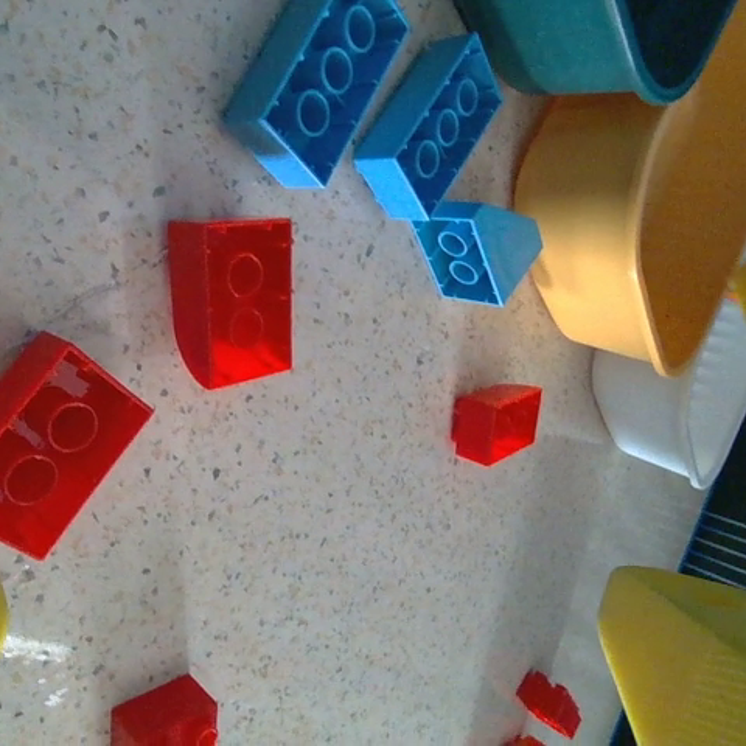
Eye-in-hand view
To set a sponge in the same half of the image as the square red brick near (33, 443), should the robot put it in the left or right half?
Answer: Left
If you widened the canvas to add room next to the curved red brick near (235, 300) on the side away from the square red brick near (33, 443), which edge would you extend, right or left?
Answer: Right
